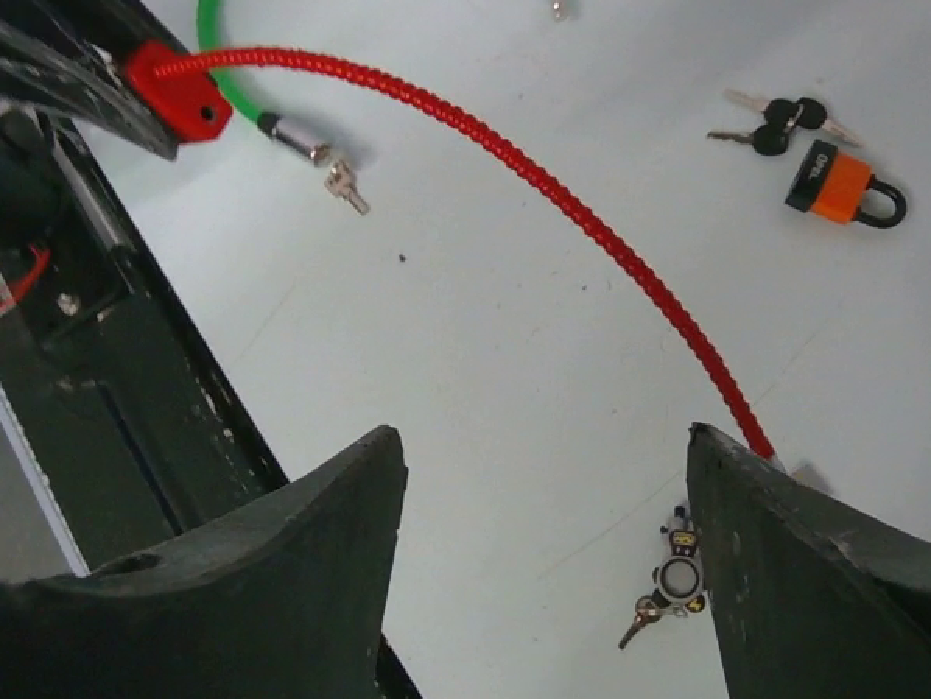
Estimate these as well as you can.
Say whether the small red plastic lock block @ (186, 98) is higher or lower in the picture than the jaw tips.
higher
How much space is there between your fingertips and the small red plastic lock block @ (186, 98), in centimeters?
17.5
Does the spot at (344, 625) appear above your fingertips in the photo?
no
